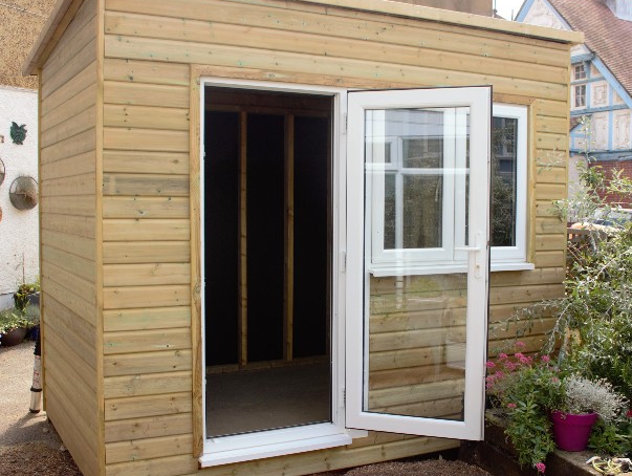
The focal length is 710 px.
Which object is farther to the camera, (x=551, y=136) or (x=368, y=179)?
(x=551, y=136)

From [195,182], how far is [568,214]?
2563 millimetres

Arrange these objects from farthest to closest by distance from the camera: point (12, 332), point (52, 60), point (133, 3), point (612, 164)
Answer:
point (612, 164)
point (12, 332)
point (52, 60)
point (133, 3)

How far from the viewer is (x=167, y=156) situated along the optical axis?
11.8 feet

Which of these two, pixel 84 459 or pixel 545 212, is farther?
pixel 545 212

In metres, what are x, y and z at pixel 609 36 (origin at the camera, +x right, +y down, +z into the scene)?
(7.71, -5.30, 18.69)

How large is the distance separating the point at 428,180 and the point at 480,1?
13.5ft

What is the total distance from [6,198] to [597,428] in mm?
7343

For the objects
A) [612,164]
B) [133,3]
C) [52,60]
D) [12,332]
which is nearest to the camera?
[133,3]

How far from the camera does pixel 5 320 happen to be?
324 inches

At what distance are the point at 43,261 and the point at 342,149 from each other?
2.49 metres

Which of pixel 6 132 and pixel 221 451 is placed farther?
pixel 6 132

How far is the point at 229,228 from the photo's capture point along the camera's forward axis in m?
5.88

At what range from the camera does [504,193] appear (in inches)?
184

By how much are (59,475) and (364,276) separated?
2.18m

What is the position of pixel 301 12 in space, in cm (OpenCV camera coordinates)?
(-8, -122, 385)

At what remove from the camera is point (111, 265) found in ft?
11.5

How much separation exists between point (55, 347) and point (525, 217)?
3.29m

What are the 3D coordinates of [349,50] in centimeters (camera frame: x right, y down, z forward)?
(19, -105, 400)

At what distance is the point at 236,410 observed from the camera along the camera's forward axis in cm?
469

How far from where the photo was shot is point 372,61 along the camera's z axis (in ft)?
13.4

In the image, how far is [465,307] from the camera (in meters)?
3.95

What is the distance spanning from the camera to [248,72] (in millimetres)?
3726
